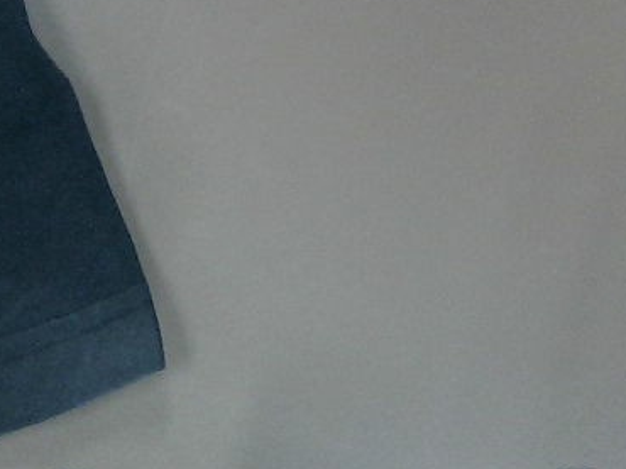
### At what distance from the camera does the sleeve hem appear? [inches] Digits only.
9.4

### the depth at the spot at pixel (4, 171)? [inches] Digits only.
10.0

